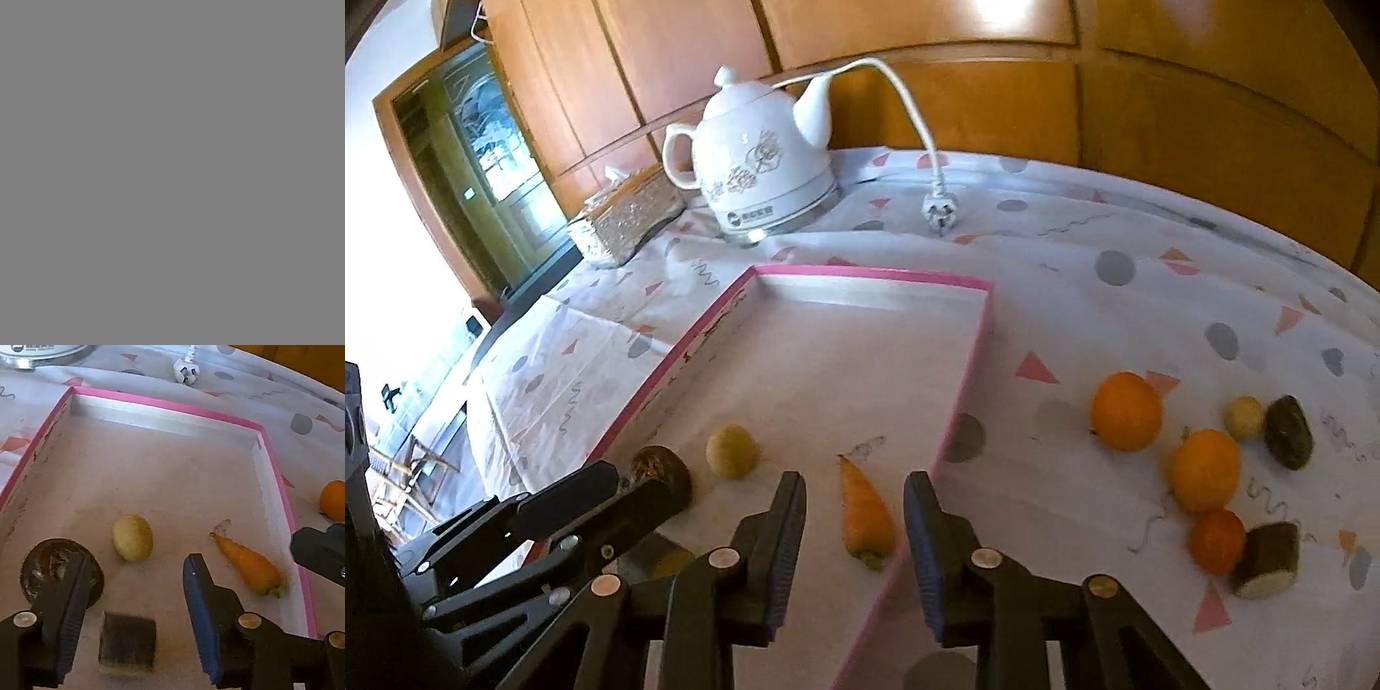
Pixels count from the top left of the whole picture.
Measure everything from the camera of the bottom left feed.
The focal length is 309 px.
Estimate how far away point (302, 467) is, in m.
0.297
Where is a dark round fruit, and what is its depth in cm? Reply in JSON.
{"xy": [50, 569], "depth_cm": 14.8}
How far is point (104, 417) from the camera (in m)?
0.287
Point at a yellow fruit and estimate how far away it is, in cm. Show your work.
Location: (133, 538)
Endpoints: (133, 514), (133, 562)
Apparent size = 562 − 514 = 48 px
True size ≈ 2.8 cm
Distance from the camera = focal length × true size ÷ apparent size = 309 × 2.8 ÷ 48 = 18.0 cm
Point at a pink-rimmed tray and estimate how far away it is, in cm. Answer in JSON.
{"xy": [279, 476], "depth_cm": 22.2}
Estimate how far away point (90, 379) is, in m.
0.329
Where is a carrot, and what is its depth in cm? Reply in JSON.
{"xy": [248, 564], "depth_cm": 17.8}
